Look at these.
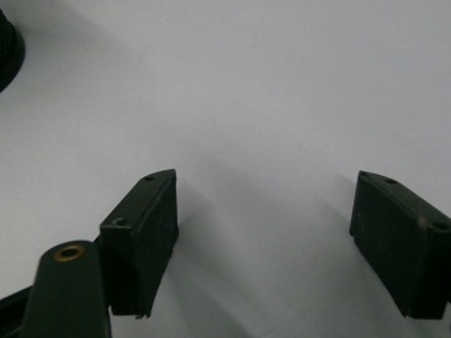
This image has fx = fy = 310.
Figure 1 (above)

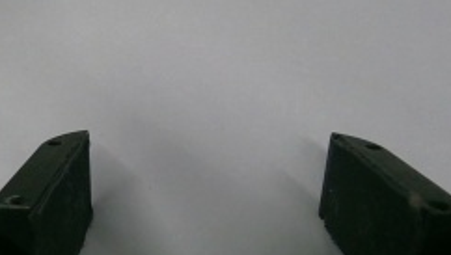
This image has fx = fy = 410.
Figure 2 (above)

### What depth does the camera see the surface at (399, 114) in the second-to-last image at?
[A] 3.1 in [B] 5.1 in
B

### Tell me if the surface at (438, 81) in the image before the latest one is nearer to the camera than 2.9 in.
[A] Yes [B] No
B

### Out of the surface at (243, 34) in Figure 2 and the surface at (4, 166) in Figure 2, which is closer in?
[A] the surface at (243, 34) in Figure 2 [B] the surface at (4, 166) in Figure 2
B

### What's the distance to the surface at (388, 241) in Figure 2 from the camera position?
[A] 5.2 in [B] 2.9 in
B

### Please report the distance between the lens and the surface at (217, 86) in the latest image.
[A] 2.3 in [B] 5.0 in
B

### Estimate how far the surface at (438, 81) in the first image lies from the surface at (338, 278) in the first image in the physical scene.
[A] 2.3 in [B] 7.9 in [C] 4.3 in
C

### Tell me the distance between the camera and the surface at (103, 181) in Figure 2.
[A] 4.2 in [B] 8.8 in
A

